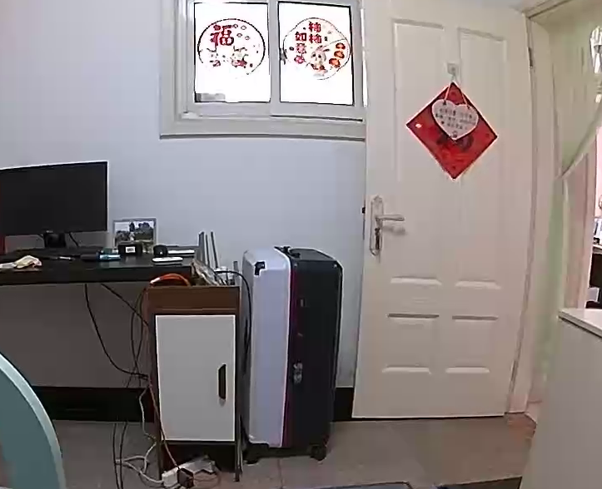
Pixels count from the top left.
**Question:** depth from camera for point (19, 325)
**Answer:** Maybe 85.6in.

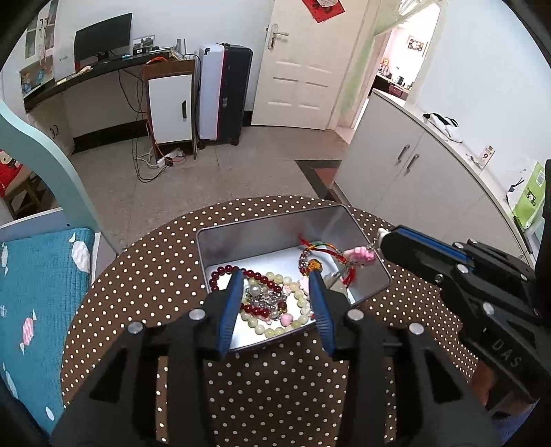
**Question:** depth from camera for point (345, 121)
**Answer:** Maybe 85.2in.

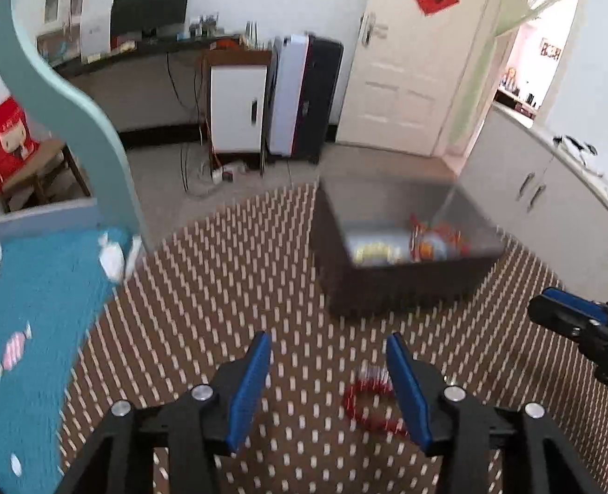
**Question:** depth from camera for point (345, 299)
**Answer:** Maybe 7.6in.

